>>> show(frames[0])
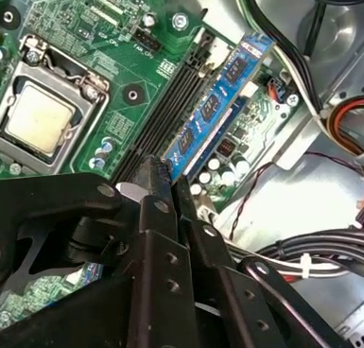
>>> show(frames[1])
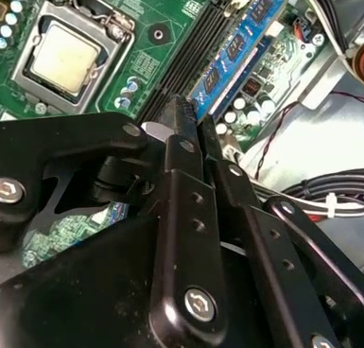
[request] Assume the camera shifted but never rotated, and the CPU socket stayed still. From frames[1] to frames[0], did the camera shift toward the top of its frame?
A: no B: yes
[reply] B
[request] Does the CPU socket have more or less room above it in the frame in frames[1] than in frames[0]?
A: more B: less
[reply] B
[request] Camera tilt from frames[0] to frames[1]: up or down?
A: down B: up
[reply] A
